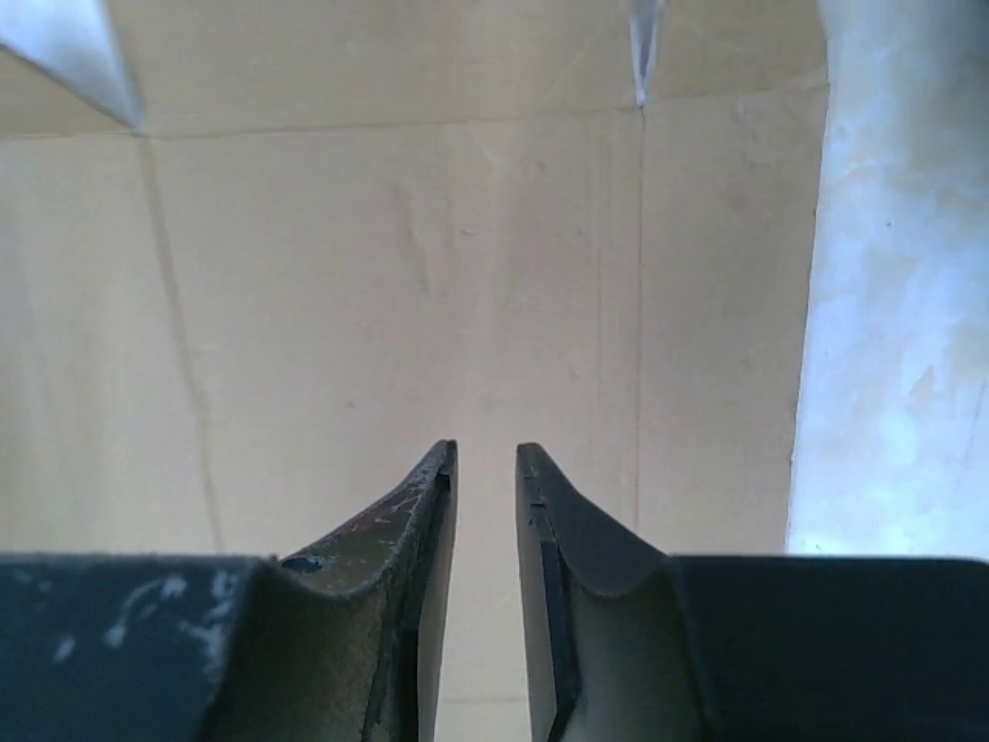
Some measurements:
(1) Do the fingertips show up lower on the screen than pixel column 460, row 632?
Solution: No.
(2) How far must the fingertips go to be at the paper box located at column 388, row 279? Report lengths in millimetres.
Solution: ~105 mm.
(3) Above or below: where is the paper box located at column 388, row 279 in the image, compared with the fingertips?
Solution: Above.
